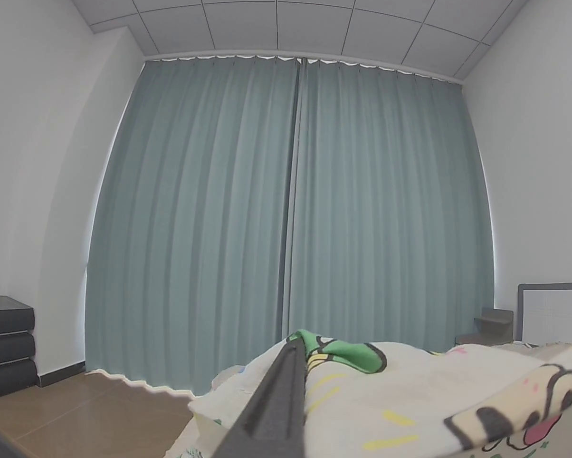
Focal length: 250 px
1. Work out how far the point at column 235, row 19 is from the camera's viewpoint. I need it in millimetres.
Roughly 1626 millimetres from the viewpoint.
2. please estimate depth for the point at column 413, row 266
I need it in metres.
1.639 metres.
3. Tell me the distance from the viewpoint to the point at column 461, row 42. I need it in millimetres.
The camera is 1488 millimetres from the point at column 461, row 42.
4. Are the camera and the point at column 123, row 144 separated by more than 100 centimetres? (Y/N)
Y
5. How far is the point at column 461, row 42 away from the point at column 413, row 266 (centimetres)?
202.8 centimetres or so.
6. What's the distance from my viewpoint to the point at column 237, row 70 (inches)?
Somewhere near 78.1 inches.
